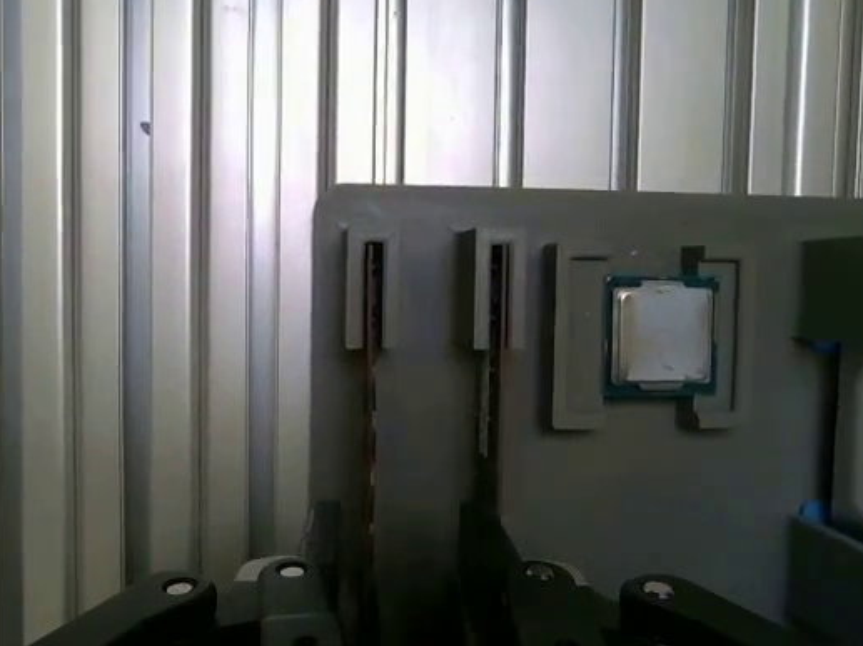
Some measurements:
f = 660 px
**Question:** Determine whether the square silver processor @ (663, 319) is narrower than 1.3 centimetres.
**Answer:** Nope.

